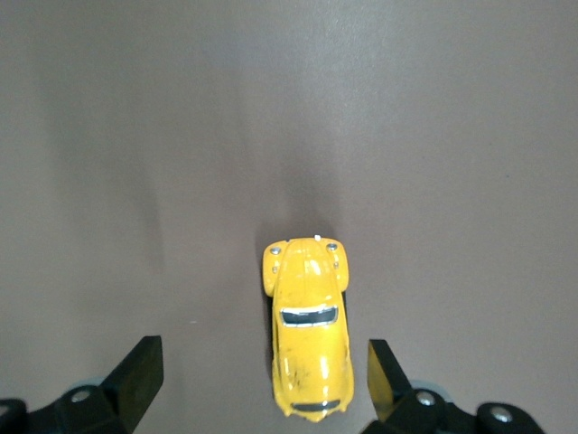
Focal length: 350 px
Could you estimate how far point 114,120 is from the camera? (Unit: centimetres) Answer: The distance between the lens and point 114,120 is 20.2 cm.
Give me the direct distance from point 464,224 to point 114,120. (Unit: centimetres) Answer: The straight-line distance between point 464,224 and point 114,120 is 21.5 cm.
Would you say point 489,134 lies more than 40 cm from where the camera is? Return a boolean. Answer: False
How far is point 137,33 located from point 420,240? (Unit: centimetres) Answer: The actual distance between point 137,33 and point 420,240 is close to 20.4 cm.
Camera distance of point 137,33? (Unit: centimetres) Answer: The picture puts point 137,33 at a depth of 20.0 cm.
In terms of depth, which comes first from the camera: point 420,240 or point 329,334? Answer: Of point 420,240 and point 329,334, the camera is closer to point 329,334.
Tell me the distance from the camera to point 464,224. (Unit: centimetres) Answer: The camera is separated from point 464,224 by 20.7 cm.
